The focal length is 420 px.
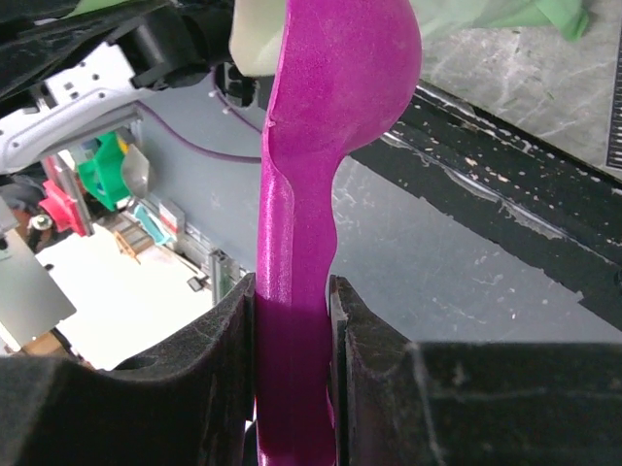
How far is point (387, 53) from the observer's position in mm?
118

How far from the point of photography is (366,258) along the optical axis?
586mm

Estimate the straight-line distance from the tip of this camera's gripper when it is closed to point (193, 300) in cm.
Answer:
297.9

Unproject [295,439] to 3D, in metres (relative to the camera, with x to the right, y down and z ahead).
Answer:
(-0.004, 0.058, 0.118)

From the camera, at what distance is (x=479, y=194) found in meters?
0.420

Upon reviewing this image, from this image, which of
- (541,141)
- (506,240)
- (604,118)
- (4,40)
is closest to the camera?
(4,40)

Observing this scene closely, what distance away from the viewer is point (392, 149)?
461mm

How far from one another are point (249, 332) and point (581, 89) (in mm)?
341

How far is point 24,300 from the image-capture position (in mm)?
871

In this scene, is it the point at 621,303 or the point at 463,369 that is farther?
the point at 621,303

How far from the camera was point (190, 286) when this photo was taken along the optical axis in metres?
3.033

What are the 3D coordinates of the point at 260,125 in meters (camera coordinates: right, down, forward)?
(-0.069, -0.148, 0.583)

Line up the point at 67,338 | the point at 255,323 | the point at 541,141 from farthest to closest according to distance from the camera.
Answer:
the point at 67,338 > the point at 541,141 > the point at 255,323

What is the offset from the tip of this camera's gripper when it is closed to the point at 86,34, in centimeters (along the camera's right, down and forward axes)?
(-9.4, -10.4, 3.3)

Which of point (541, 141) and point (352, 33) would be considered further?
point (541, 141)

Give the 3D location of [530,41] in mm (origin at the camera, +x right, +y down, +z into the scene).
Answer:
(173, -152, 327)

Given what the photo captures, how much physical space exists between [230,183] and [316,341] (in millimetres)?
623

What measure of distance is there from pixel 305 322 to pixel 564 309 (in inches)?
15.95

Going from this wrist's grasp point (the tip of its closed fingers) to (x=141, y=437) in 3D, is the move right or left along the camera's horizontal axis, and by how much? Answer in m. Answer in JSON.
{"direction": "left", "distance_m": 0.016}

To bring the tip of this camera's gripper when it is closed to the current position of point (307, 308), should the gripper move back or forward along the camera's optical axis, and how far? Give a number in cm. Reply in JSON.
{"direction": "back", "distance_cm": 2.9}

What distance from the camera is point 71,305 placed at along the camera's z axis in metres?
0.972

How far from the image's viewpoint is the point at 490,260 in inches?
17.85

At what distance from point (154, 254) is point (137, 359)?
127.34 inches

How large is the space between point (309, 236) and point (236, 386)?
0.153ft

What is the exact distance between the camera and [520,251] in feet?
1.391

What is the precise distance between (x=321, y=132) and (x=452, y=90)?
31.6 centimetres

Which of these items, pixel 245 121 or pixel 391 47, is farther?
pixel 245 121
